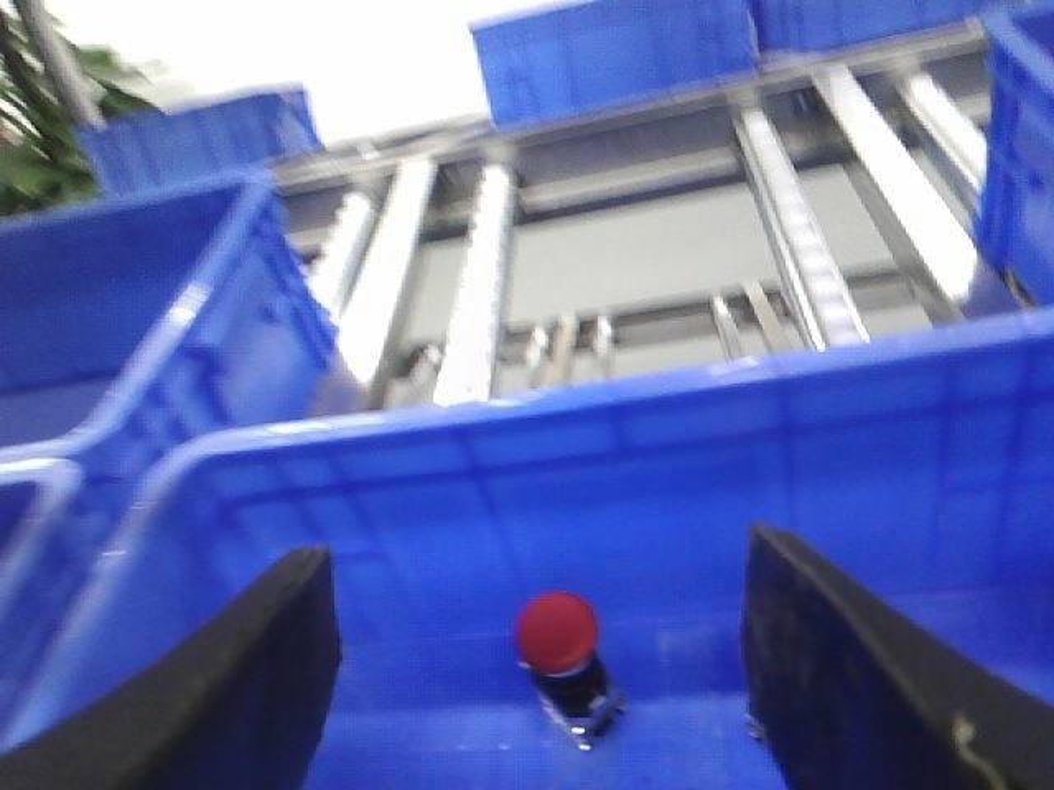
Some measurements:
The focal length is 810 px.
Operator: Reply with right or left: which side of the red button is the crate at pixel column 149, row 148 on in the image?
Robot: left
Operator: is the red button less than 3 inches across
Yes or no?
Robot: yes
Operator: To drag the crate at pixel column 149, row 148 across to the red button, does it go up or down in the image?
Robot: down
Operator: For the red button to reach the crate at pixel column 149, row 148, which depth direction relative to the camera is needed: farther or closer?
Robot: farther
